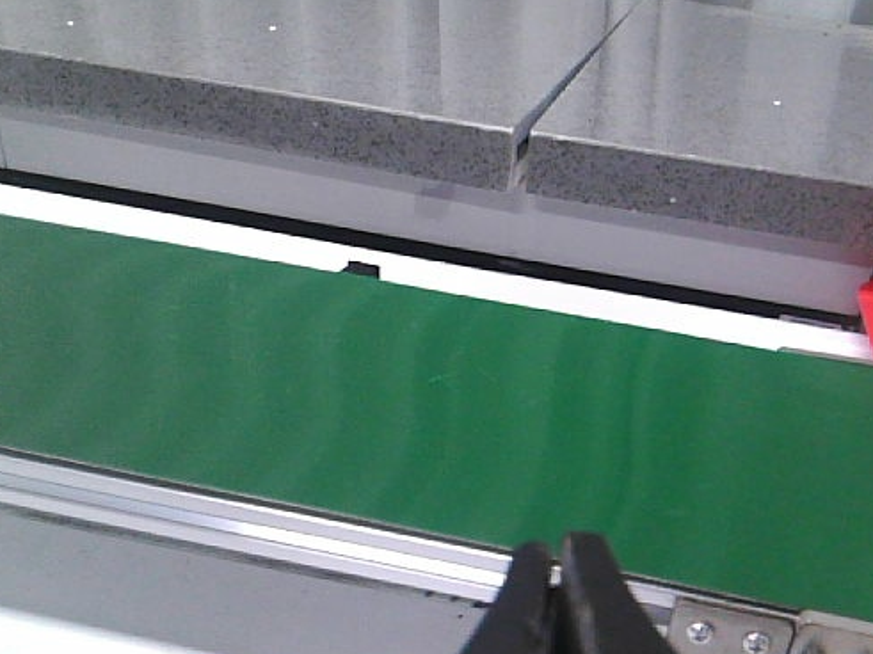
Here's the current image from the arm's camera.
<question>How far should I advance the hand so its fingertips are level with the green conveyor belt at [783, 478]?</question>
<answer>~166 millimetres</answer>
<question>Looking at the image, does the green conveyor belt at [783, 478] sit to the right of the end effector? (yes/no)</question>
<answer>yes</answer>
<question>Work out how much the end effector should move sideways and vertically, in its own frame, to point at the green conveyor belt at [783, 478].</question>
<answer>right: 74 millimetres, down: 68 millimetres</answer>
